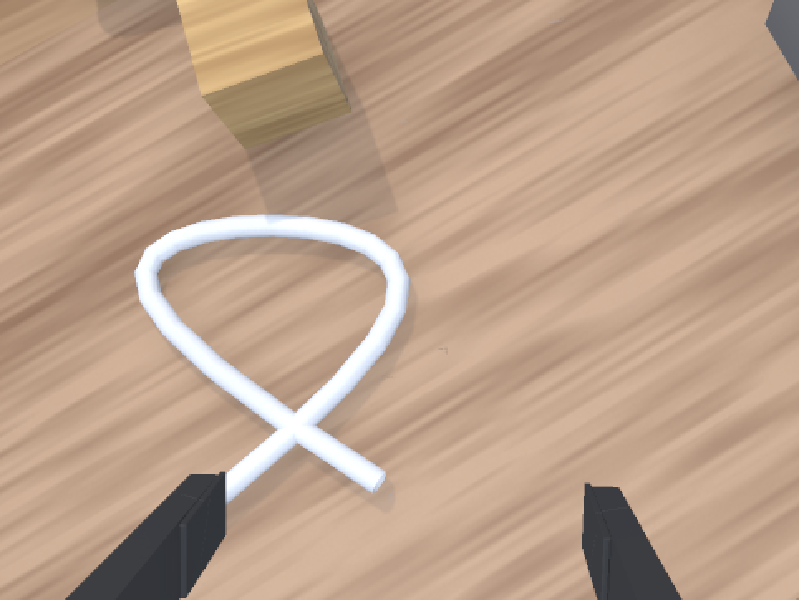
- the cube at (262,52) depth along approach from fingertips: 49 mm
- gripper approach offset of the surface at (368,493): 34 mm
- wrist image vertical delta from the gripper axis to the cube at (262,52): 91 mm up
- fingertips to the surface at (569,464): 48 mm
